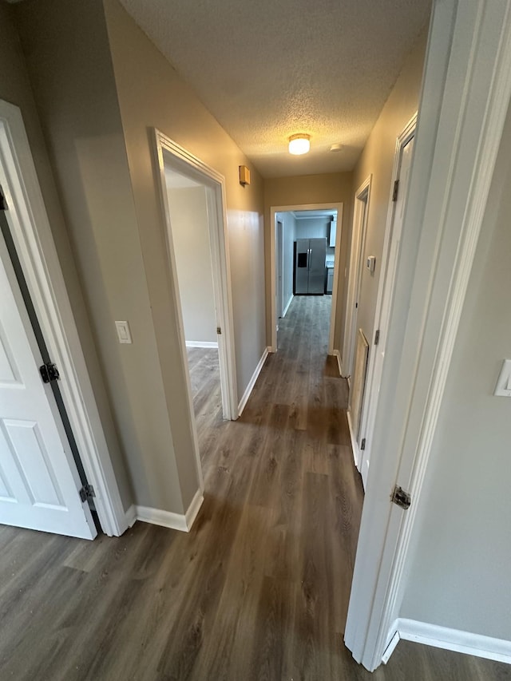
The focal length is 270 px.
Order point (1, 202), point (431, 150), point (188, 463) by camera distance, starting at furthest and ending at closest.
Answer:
point (188, 463)
point (1, 202)
point (431, 150)

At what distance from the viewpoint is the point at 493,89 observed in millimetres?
470

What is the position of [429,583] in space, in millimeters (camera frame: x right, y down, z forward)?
(661, 923, 1021)

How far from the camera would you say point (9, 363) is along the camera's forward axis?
48.0 inches

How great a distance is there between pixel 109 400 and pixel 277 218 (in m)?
4.94

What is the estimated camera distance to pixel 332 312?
151 inches

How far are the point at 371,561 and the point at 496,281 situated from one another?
0.93 meters

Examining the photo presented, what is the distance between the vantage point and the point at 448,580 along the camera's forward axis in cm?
100

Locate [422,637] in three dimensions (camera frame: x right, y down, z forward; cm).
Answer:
(69, 122, 111)

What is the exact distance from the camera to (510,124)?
1.74 feet

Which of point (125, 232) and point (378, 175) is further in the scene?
point (378, 175)

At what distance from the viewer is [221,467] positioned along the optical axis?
2062 mm

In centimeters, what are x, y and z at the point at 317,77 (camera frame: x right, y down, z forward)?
(31, -133, 136)

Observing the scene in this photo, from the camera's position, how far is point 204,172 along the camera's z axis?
1.62m

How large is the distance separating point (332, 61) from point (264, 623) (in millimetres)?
2562

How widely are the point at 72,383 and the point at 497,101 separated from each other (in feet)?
5.27

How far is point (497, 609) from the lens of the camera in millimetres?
994

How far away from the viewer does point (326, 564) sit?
4.60 ft

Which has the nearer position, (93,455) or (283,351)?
(93,455)

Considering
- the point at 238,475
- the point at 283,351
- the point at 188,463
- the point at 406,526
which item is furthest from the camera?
the point at 283,351

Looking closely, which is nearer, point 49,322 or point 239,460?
point 49,322

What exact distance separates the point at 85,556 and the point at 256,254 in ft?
9.96

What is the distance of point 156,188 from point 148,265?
366mm
